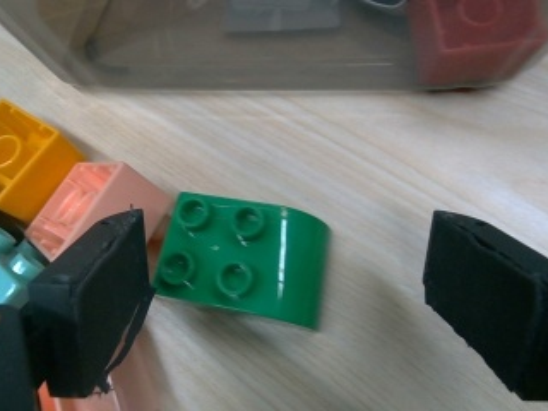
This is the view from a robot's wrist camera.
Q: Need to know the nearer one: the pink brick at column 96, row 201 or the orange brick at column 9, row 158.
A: The pink brick is closest.
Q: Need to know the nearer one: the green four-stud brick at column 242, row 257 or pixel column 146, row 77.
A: The green four-stud brick at column 242, row 257 is closest.
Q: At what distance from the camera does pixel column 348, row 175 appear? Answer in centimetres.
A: I'd say 13 cm.
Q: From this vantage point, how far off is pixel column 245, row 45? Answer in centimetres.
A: 16 cm or so.
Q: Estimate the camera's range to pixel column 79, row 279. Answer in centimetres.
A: The depth is 6 cm.
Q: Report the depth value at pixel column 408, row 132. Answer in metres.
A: Estimated at 0.14 m.
